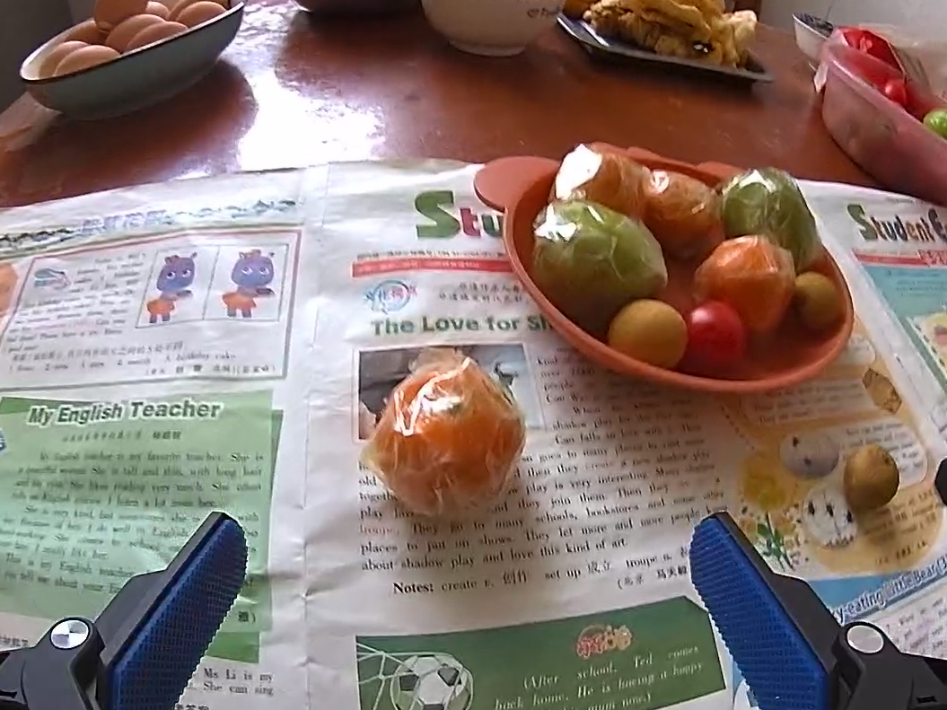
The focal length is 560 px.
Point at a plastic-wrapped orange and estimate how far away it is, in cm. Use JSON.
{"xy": [448, 435], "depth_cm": 14.0}
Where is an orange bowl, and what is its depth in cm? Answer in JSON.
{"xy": [512, 185], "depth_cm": 21.9}
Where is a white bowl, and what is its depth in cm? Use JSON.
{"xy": [477, 22], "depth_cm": 33.8}
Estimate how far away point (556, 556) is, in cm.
15.4
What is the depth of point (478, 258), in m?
0.223
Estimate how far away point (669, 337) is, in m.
0.174
